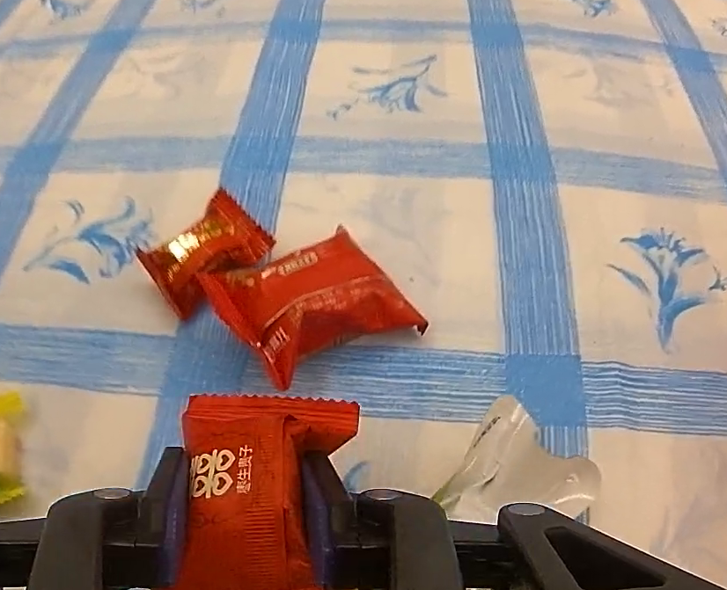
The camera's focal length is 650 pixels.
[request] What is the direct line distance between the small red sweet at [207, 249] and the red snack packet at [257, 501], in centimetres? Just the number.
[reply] 13.5
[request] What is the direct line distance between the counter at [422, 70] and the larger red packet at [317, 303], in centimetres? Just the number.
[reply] 17.9
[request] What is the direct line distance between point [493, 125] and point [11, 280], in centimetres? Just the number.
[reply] 23.1
